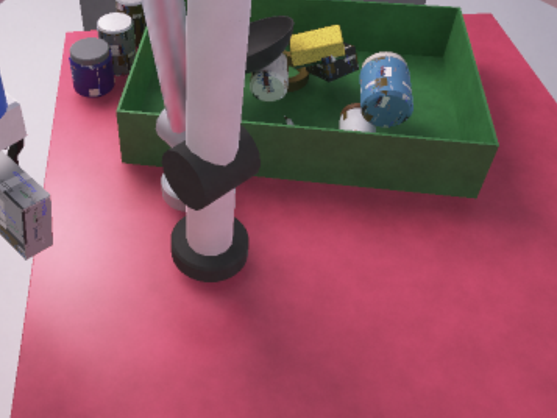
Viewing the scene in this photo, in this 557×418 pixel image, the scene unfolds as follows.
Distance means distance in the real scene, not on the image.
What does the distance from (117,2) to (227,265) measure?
652mm

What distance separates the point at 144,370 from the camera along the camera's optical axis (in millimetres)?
888

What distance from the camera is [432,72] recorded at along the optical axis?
1.376 m

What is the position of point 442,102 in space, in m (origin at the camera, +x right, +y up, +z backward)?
(0.310, 0.207, -1.314)

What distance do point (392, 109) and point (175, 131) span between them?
0.383 metres

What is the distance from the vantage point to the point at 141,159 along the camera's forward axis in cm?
112.9

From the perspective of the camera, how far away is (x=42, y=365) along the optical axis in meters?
0.875

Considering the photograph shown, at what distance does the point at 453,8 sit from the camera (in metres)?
1.328

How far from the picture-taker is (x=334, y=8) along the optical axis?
133.4 cm

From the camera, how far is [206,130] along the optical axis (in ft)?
2.596

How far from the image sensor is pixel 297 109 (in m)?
1.266

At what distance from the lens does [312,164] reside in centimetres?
111.5

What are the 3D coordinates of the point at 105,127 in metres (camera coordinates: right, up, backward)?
(-0.323, 0.151, -1.195)

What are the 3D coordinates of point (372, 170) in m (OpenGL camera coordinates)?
(0.151, 0.064, -1.119)
